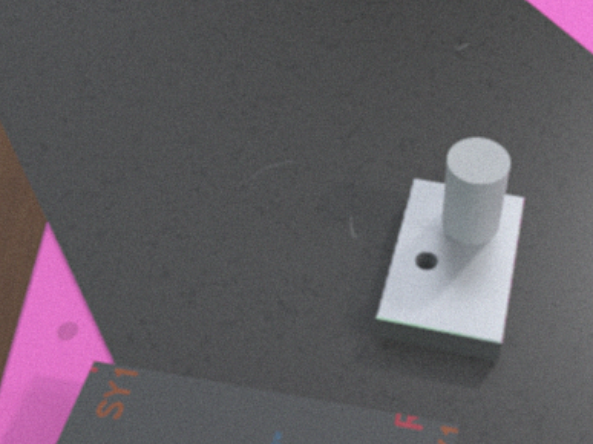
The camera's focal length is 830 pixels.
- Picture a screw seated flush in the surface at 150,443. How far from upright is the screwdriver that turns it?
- 0°.
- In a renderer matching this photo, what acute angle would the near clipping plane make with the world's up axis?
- 51°.
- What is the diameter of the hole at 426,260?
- 0.009 m.
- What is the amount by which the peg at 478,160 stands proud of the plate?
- 0.034 m.
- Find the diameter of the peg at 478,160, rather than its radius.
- 0.022 m.
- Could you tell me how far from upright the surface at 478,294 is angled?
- 90°.
